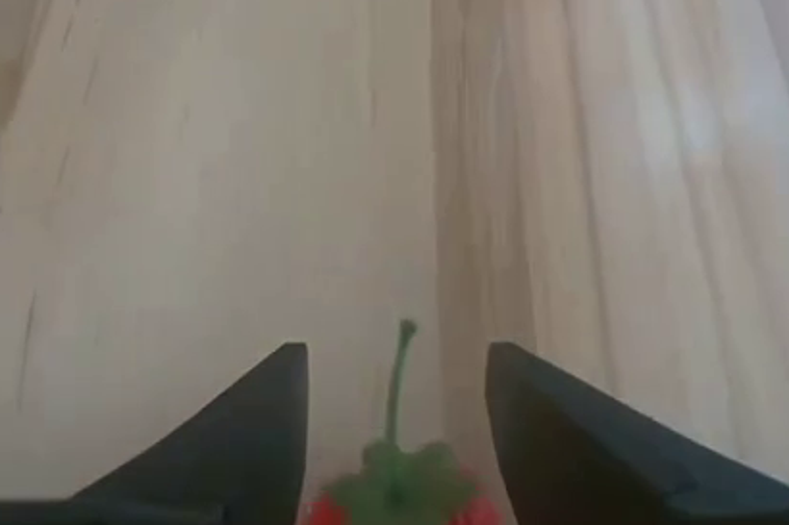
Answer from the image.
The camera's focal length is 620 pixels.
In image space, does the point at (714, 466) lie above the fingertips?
No
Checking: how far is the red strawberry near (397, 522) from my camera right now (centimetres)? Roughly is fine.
13cm
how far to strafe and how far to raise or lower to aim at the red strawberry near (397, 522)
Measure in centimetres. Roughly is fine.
Left by 0cm and down by 4cm
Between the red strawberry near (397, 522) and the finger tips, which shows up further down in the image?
The red strawberry near (397, 522)
